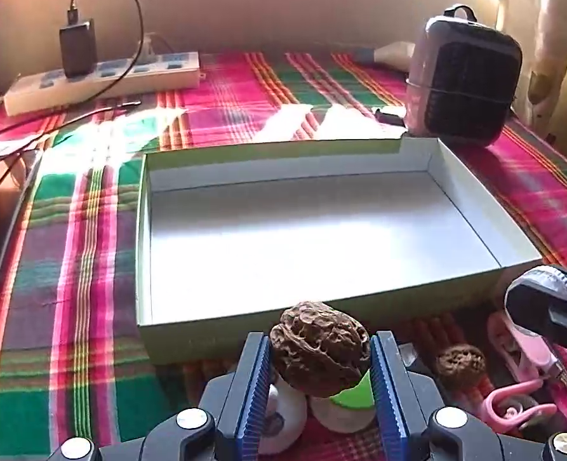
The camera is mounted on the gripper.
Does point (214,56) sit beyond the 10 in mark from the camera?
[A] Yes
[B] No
A
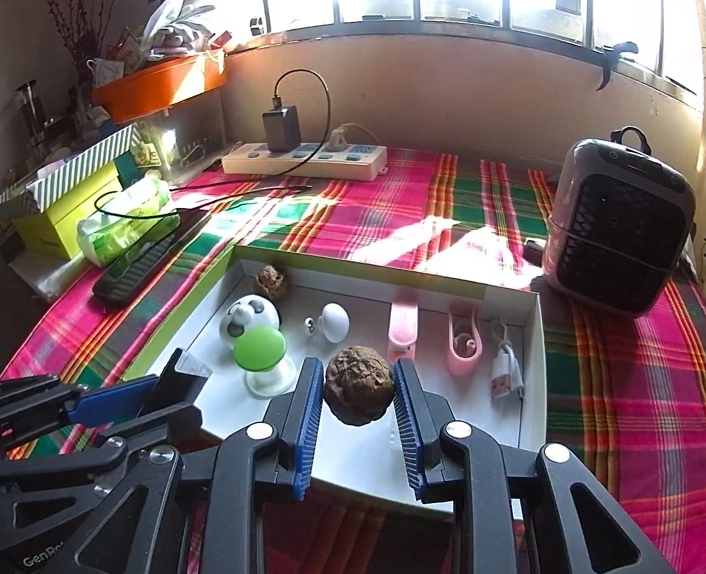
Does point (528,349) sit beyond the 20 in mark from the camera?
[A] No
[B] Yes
A
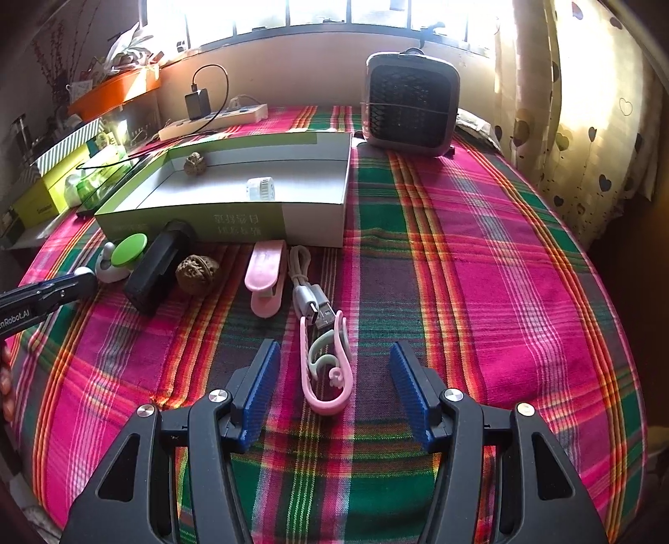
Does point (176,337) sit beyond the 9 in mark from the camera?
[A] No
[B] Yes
A
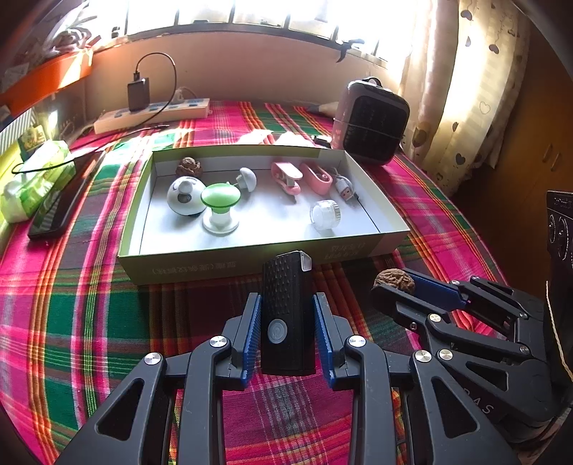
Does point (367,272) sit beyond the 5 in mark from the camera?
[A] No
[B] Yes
B
